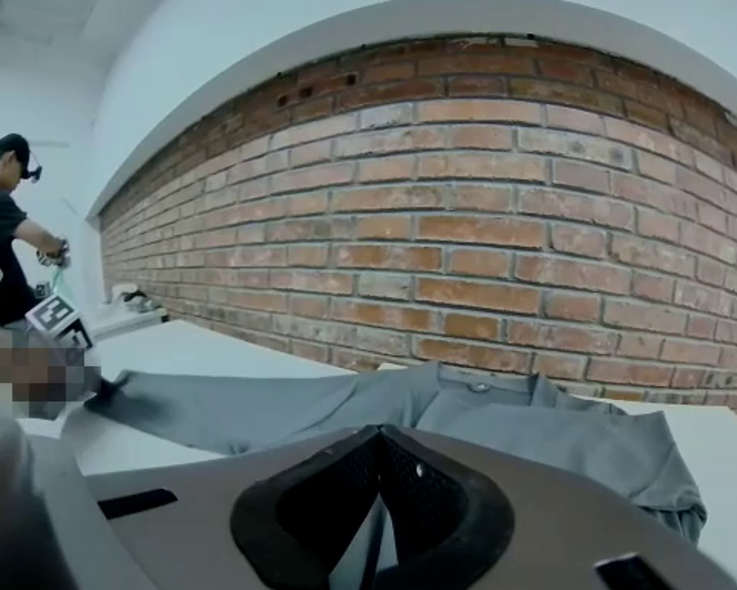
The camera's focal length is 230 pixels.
Operator: Could you check which is nearer to the camera, the point at <169, 250> or the point at <330, 265>?
Robot: The point at <330, 265>
Operator: Could you check which is nearer to the camera, the point at <232, 344> or the point at <268, 428>?
Robot: The point at <268, 428>
Operator: Is the point at <245, 126> nearer than 40 cm to the camera or not? (Y/N)
Robot: N
